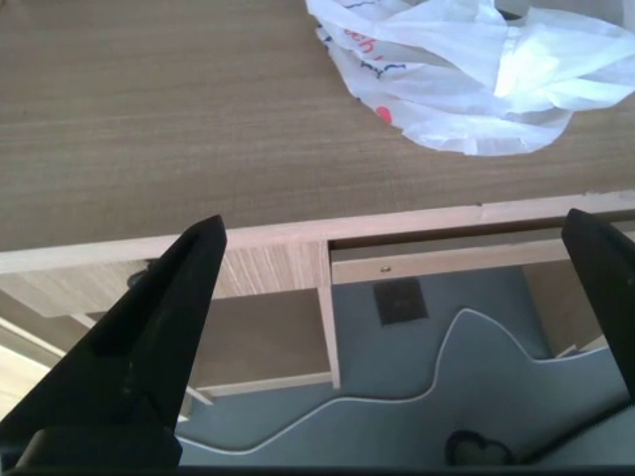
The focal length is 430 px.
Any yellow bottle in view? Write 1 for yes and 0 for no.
0
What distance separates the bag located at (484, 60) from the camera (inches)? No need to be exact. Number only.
12
